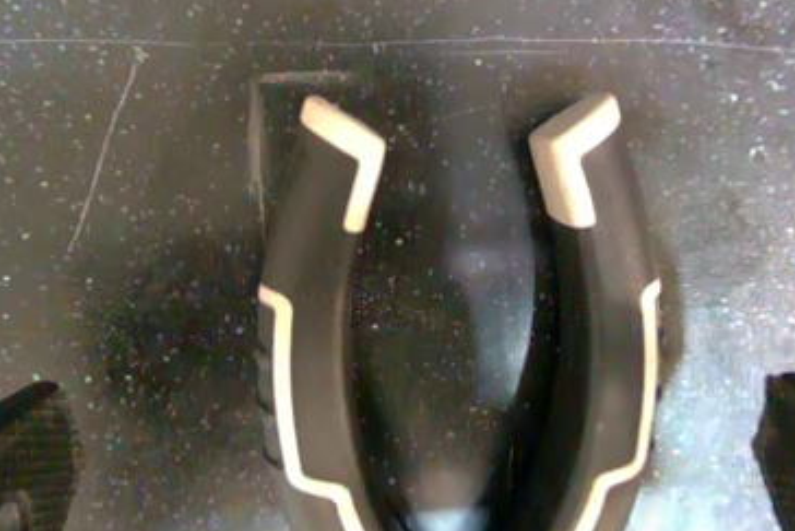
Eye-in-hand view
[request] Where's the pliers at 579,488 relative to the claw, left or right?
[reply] right
